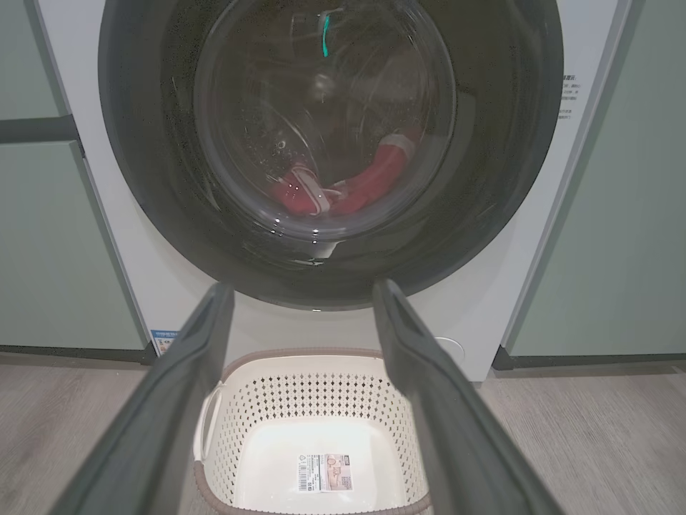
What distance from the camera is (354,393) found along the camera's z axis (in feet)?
2.006

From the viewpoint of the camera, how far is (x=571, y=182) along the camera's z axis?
49.8 cm

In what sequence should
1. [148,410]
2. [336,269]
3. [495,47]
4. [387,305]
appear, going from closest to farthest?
1. [148,410]
2. [387,305]
3. [495,47]
4. [336,269]

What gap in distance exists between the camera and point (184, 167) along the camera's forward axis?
429 millimetres

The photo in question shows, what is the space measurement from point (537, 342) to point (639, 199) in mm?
284

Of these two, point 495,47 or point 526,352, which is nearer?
point 495,47

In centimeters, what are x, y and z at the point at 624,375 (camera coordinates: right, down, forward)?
(60.4, 25.4, 76.7)

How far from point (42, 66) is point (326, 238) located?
41.7cm

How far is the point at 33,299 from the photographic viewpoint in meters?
0.575

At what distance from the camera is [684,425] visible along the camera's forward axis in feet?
2.172

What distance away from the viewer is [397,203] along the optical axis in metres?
0.506

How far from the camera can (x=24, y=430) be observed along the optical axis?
58.8 centimetres

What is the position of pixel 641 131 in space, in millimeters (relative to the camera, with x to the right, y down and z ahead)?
(377, -159, 463)

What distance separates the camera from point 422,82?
1.461 feet

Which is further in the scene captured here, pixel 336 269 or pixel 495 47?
pixel 336 269

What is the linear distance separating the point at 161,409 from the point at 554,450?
0.747 meters

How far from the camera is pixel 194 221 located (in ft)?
1.487

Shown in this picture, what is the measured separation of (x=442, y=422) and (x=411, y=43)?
1.483 feet

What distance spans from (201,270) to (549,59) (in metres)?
0.477

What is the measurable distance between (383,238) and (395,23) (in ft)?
0.830

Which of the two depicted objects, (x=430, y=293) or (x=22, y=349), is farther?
(x=22, y=349)

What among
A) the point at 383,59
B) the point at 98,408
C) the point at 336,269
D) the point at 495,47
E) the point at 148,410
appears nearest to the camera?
the point at 148,410

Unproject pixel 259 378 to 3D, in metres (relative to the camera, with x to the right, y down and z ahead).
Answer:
(-0.141, 0.204, 0.576)
